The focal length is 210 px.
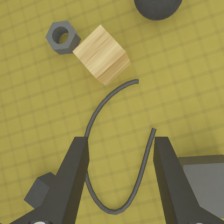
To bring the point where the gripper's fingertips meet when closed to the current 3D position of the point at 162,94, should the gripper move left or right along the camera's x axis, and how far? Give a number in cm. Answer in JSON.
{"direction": "right", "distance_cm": 6.1}

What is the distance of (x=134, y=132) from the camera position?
0.275m

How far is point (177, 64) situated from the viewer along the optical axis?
268 mm

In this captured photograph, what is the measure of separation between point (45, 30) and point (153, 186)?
270 millimetres

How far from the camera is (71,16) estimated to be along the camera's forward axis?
0.305 meters

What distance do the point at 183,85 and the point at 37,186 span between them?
0.736 ft

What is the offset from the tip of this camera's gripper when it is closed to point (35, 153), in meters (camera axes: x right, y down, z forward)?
(-0.115, 0.040, 0.198)

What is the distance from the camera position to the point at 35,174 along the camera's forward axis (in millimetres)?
302

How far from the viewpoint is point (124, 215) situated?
27.1 cm

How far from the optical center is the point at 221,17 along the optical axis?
25.9 centimetres

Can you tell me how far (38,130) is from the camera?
0.306 metres

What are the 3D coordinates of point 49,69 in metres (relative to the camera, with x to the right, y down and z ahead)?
(-0.091, -0.062, 0.308)

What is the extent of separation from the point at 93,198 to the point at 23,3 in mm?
304

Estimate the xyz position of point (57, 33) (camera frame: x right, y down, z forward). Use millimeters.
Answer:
(-77, -111, 297)

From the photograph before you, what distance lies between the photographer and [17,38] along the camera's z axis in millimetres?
323

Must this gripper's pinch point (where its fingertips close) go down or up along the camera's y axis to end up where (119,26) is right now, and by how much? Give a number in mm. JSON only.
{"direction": "up", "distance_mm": 137}

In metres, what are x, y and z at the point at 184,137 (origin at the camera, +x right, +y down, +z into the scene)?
(0.092, 0.033, 0.260)

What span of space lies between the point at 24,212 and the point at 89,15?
29.7 cm

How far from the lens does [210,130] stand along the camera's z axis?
25.4cm

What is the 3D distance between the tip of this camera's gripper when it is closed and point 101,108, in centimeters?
18.2

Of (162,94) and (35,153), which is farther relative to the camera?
(35,153)

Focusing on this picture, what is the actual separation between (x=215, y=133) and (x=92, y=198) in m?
0.178

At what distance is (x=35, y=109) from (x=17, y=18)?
0.144 metres
